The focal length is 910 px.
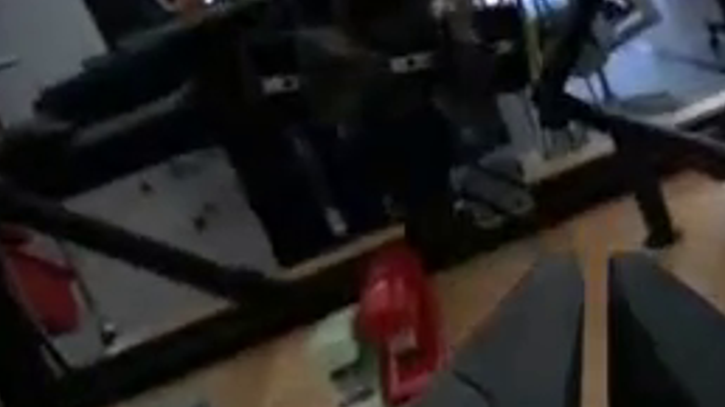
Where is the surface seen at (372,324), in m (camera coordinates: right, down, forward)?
(0.008, 0.075, 0.587)

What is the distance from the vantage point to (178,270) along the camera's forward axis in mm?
737

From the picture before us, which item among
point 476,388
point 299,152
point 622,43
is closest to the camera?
point 476,388

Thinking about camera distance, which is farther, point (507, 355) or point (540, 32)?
point (540, 32)

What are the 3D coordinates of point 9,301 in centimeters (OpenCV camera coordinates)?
(-26.9, 7.4, 76.4)

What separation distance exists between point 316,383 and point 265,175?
0.427m

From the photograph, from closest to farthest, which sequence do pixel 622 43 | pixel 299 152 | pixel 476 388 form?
1. pixel 476 388
2. pixel 622 43
3. pixel 299 152

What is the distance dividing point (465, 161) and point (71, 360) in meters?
0.364

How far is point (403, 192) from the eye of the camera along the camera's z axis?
76.5 cm

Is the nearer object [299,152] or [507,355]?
[507,355]

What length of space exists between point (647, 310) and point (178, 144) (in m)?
0.890

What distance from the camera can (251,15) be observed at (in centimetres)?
92.3

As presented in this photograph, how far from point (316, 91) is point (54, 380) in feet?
1.209

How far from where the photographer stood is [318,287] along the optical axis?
779 millimetres

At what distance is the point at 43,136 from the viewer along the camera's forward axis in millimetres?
917

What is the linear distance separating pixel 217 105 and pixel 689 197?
490 mm

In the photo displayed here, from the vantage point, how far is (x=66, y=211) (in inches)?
28.93

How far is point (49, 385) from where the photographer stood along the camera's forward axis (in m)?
0.790

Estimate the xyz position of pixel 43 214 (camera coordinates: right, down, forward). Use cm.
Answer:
(-23.7, 0.7, 73.5)

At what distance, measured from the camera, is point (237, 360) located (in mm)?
747

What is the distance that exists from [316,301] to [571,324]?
701 mm

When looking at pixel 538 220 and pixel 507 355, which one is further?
pixel 538 220

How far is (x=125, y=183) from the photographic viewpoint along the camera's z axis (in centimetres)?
94.5
